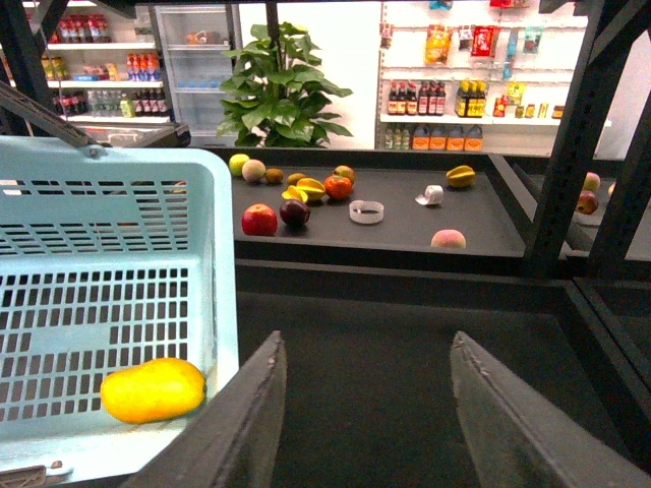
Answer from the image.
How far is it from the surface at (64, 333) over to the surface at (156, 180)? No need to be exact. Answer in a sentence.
The real-world distance between the surface at (64, 333) and the surface at (156, 180) is approximately 24 cm.
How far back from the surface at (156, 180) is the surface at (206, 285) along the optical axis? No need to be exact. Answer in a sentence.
The depth of the surface at (206, 285) minus the depth of the surface at (156, 180) comes out to 7 cm.
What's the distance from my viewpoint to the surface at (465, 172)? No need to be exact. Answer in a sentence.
The distance between the lens and the surface at (465, 172) is 130 cm.
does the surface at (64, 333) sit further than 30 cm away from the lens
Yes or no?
yes
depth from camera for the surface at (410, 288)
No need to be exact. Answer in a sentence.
The camera sees the surface at (410, 288) at a depth of 79 cm.
